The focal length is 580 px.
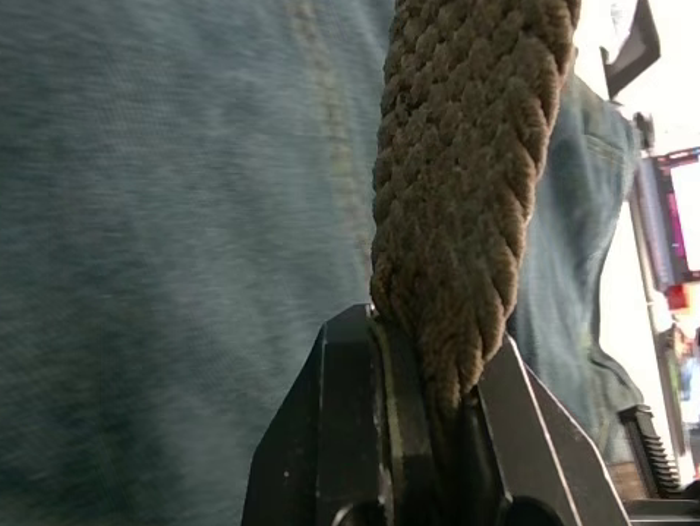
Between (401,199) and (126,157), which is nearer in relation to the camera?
(401,199)

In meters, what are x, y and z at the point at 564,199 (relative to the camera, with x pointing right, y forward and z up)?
(0.133, 0.354, 0.039)

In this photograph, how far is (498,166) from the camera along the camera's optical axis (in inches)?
2.52

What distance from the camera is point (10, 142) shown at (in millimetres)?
89

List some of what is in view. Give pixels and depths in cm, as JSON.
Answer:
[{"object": "weave", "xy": [470, 167], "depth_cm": 6.6}]

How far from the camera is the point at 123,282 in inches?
3.89

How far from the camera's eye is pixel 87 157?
9.8 centimetres

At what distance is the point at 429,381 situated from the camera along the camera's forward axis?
6.5 cm

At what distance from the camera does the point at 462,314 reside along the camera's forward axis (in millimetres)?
64

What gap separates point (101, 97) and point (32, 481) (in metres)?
0.063

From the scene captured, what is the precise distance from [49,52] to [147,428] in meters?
0.063

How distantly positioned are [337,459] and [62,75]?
0.257 feet

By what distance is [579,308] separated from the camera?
372 mm

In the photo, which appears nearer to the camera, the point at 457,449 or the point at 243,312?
the point at 457,449

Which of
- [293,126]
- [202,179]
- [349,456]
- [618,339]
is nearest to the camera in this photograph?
[349,456]

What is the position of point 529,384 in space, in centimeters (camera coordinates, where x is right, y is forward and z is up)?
(2.1, 6.5, -1.4)

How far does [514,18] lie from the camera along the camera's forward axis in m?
0.066

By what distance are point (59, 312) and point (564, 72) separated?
0.253ft
